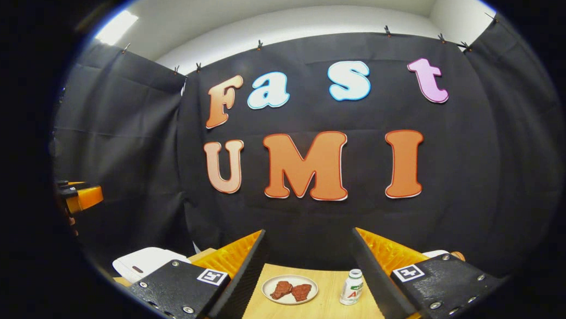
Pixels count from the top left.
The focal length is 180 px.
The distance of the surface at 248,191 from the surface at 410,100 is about 0.899 m.
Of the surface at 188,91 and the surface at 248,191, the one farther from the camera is the surface at 188,91.
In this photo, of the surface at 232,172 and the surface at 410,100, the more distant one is the surface at 232,172.
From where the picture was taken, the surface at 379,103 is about 0.621 m away.
